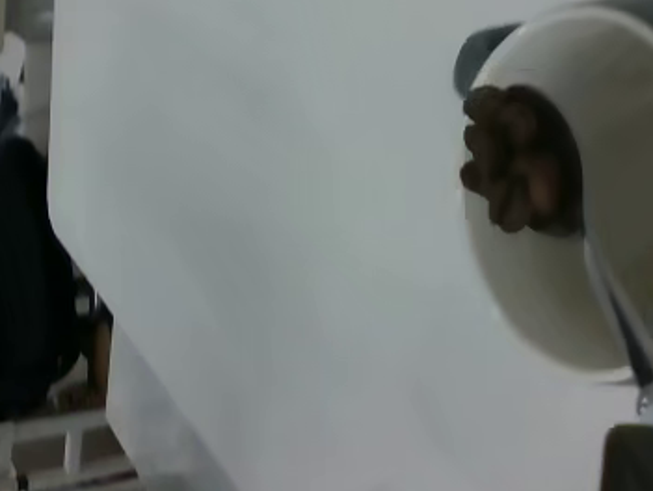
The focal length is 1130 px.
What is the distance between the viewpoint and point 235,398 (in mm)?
600

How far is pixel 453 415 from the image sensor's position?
0.43 meters

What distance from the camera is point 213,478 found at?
656 mm

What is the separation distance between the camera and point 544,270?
25.4 centimetres

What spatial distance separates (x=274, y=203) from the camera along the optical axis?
53.4cm

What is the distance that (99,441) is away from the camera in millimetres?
1747

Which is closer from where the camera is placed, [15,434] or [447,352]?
[447,352]

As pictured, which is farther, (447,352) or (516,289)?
(447,352)

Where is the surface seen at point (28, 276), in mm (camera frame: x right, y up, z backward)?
(-604, -63, -2279)

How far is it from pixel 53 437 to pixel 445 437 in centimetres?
139.0

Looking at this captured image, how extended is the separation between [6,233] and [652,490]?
7.797ft

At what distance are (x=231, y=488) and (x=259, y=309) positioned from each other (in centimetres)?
12.5

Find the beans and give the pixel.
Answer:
(519, 159)

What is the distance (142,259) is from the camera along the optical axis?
69.5 cm

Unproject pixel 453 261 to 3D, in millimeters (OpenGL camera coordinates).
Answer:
(46, -6, -418)

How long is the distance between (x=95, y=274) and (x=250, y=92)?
0.919 ft

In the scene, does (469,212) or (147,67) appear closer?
(469,212)

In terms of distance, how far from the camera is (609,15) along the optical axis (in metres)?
0.22
